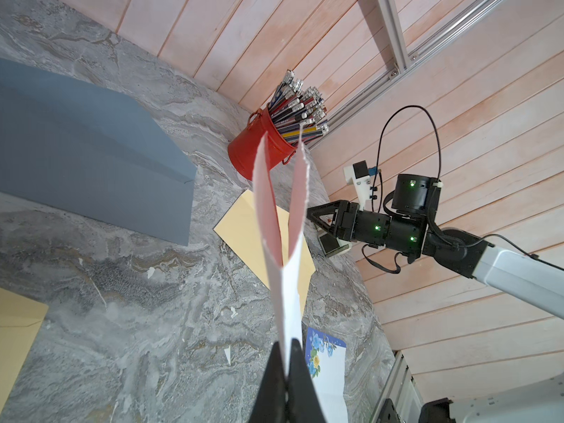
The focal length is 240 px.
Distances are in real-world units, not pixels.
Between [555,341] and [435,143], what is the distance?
20.57 inches

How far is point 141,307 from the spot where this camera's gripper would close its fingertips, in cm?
21.0

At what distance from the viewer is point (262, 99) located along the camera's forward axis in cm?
64.9

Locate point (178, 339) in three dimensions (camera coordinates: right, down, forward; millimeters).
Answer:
(-110, 128, 254)

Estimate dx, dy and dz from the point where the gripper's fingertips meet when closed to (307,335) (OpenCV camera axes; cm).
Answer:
(3.8, 13.7, 28.6)

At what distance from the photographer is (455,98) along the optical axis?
0.647 m

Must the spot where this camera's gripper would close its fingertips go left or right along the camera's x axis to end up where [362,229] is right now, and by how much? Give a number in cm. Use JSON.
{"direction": "right", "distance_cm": 14.1}

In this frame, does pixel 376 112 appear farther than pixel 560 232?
Yes

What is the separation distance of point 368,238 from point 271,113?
0.263 m

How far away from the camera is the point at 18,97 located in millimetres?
244

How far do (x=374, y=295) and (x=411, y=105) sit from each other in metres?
0.559

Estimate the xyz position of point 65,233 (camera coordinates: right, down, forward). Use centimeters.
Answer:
(-19.8, 1.9, 22.3)

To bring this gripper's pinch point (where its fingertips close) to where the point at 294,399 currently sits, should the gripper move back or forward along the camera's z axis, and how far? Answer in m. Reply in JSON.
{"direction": "back", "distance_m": 0.030}

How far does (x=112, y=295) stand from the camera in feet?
0.751

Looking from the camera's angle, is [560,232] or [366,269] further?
[366,269]

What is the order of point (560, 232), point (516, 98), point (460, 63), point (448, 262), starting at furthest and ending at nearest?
point (460, 63), point (516, 98), point (560, 232), point (448, 262)

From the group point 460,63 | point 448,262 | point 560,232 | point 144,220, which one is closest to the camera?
point 144,220

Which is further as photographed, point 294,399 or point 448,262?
point 448,262

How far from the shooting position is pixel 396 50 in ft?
1.994

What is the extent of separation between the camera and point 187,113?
16.81 inches

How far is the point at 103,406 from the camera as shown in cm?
19.1

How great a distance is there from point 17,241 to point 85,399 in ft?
0.425

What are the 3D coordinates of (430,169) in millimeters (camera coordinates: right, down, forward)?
(435, -113, 678)

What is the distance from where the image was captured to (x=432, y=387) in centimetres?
64.7

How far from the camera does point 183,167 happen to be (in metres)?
0.364

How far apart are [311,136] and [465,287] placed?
1.913 ft

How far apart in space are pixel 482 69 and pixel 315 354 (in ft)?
2.550
